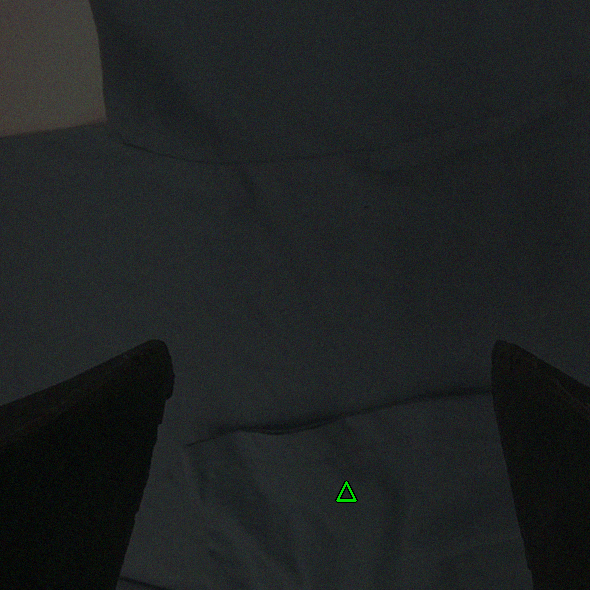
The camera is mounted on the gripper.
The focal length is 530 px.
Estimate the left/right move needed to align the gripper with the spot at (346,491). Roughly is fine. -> 6mm to the right, more or less.
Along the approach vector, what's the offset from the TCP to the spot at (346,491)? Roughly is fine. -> 13mm in the pointing direction.
